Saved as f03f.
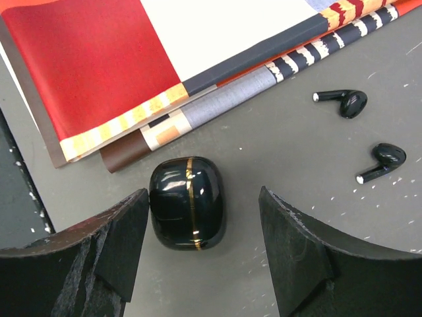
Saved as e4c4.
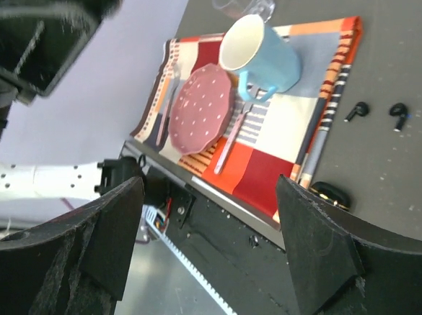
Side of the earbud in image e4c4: right.
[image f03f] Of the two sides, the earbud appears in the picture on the right.
